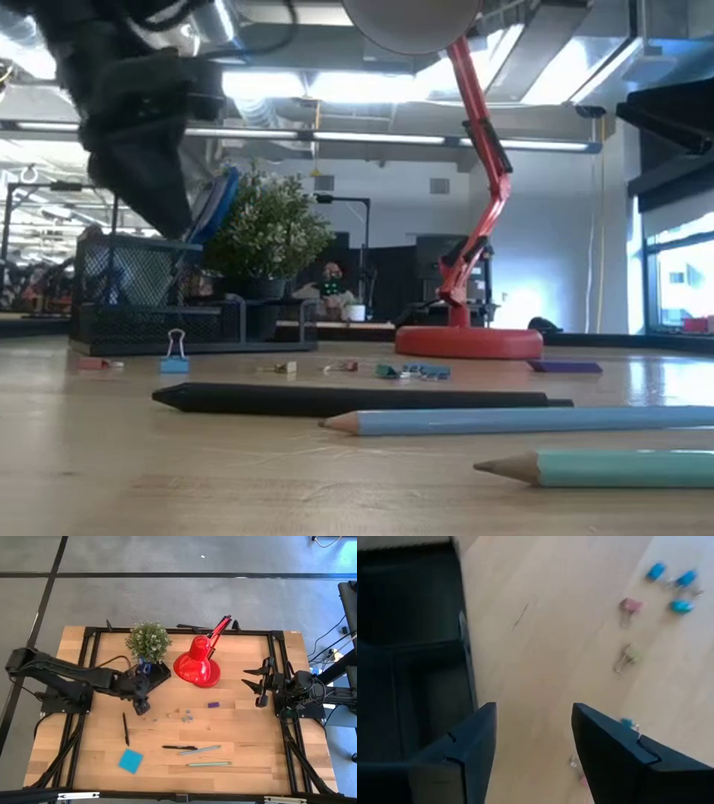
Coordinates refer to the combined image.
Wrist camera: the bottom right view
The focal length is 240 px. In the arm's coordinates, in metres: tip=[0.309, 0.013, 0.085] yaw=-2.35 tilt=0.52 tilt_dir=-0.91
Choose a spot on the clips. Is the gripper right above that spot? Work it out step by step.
Clips: at (687, 578)
Spot straight below the gripper: (510, 714)
Error right in the image ≈ 0.168 m
Error up in the image ≈ 0.126 m
Image right, in the arm's axes = (cos(yaw), sin(yaw)) = (cos(-2.35), sin(-2.35)) = (-0.703, -0.711)
Image up, in the arm's axes = (-sin(yaw), cos(yaw)) = (0.711, -0.703)
Move = error right * image right + error up * image up = 0.168 * (-0.703, -0.711) + 0.126 * (0.711, -0.703) = (-0.029, -0.208) m
Goal = tip + move = (0.309, 0.013) + (-0.029, -0.208) = (0.280, -0.195) m
Distance to move = sqrt((-0.029)^2 + (-0.208)^2) = 0.210 m
Lined up (within 0.02 m)? 0.210 >= 0.02, so no
